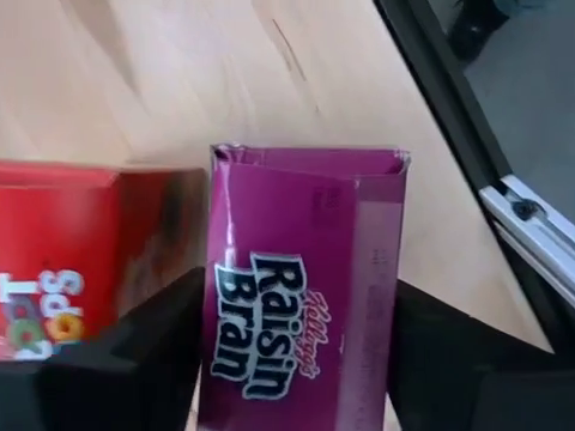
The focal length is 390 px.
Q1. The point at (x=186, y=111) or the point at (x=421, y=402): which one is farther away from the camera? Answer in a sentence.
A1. The point at (x=186, y=111) is further.

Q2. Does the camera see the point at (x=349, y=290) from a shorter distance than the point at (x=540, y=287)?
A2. Yes.

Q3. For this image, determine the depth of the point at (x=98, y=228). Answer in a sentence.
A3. It's 8.2cm away.

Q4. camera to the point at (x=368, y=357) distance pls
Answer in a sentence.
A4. That's 7.9cm.

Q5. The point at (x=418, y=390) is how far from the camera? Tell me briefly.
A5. Somewhere near 7.7cm.

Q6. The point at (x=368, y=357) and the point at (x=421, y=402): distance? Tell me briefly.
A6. Approximately 1.2cm.

